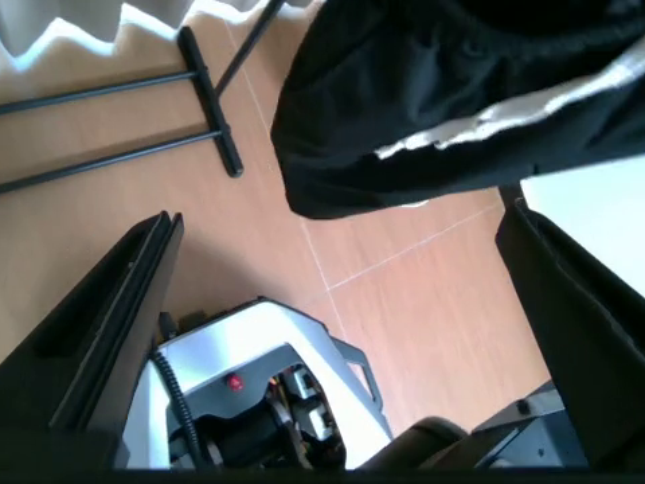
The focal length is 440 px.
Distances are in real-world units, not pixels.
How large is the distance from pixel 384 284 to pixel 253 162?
21.62 inches

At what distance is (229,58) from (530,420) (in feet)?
3.762

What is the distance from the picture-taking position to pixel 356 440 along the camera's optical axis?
3.171ft

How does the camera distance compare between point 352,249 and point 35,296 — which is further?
point 352,249

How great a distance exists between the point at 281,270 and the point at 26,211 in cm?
62.4

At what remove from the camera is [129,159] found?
3.405ft

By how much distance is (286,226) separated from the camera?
48.68 inches

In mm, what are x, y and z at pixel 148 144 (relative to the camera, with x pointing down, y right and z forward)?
(-242, -429, 1066)

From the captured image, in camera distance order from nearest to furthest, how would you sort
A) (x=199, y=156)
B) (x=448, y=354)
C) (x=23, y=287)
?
(x=23, y=287), (x=199, y=156), (x=448, y=354)

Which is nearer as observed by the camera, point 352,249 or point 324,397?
point 324,397

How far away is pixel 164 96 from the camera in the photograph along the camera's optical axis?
3.613 feet

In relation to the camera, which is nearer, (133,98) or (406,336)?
(133,98)

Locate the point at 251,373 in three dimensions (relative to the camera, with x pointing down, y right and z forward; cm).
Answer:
(27.3, -14.5, 90.2)

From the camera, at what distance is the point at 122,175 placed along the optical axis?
1038 millimetres

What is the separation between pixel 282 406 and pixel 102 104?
2.694ft

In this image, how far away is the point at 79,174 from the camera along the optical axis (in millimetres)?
987

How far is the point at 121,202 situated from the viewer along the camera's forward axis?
1.029 m

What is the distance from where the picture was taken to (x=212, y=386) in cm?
85.8

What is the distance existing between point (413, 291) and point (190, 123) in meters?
0.845

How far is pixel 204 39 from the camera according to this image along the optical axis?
117.3 cm

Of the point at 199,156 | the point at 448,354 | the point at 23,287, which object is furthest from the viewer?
the point at 448,354

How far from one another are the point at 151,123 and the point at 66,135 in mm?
194

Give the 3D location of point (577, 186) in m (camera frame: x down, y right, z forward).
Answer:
(-0.194, 0.884, 1.530)
